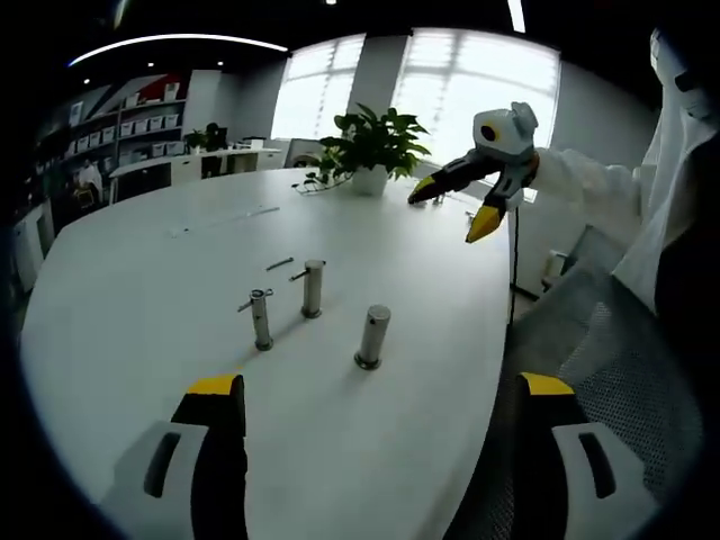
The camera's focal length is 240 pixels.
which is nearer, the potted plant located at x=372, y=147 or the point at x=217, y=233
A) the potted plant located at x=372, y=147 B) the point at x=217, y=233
B
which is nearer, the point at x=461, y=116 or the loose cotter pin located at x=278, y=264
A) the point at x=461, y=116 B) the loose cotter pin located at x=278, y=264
B
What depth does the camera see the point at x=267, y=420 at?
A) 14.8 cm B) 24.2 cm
A
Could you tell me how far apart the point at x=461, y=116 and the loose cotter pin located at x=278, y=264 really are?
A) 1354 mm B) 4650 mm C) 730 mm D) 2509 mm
D
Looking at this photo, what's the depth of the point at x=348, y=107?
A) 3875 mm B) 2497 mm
B
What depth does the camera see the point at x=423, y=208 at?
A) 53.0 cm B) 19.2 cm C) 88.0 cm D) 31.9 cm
C
